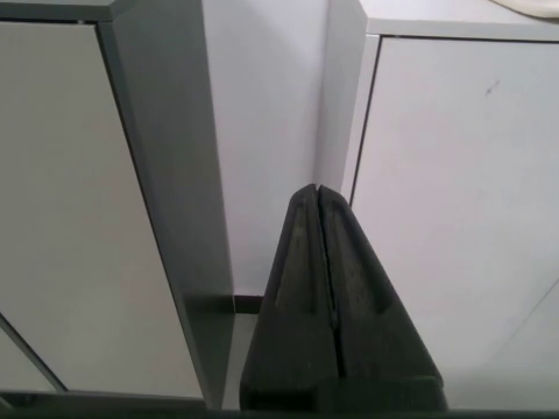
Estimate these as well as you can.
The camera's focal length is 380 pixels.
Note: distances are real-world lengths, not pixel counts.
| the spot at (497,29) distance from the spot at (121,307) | 439 mm |
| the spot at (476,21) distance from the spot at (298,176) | 400 mm |
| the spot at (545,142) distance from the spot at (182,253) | 350 mm |
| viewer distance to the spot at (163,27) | 339 mm |
